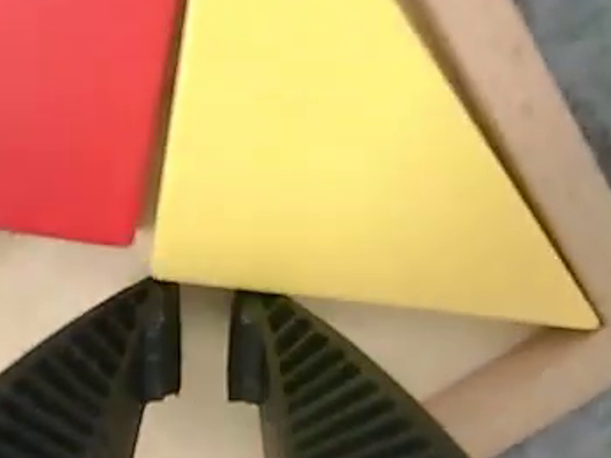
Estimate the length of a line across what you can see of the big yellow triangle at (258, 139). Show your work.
Real span ≈ 4.2 cm
Edge pixels: (157, 204), (420, 37)
Apparent span = √((420 − 157)² + (204 − 37)²) = 312 px
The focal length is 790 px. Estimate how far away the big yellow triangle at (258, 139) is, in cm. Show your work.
Distance = focal length × real span ÷ apparent span = 790 × 4.2 ÷ 312 = 10.6 cm
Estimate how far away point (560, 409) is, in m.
0.125
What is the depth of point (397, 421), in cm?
9.5
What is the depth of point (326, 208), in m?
0.111
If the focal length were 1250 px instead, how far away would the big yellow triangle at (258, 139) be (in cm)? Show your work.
Distance = focal length × real span ÷ apparent span = 1250 × 4.2 ÷ 312 = 16.8 cm
